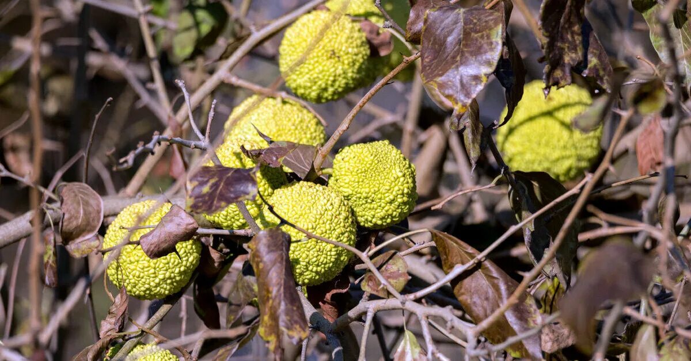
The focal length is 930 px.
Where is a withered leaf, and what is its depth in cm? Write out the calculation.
Position in the image: (276, 289)
Endpoints: (266, 230), (280, 354)
Apparent span = √((280 - 266)² + (354 - 230)²) = 125 px
Physical span ≈ 11.3 cm
Distance = focal length · physical span / apparent span = 930 · 11.3 / 125 = 84.1 cm
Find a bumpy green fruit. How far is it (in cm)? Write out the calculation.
Position in the image: (316, 222)
Endpoints: (297, 183), (330, 278)
Apparent span = √((330 - 297)² + (278 - 183)²) = 101 px
Physical span ≈ 10.1 cm
Distance = focal length · physical span / apparent span = 930 · 10.1 / 101 = 93.0 cm
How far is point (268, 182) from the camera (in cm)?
97.2
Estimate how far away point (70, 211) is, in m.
1.08
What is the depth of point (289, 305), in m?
0.83
